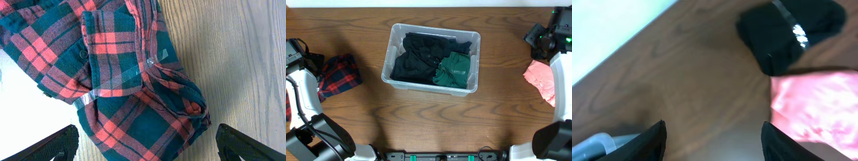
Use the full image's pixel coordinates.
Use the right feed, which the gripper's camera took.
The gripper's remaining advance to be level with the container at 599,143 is 10 cm.
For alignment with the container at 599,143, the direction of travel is left.
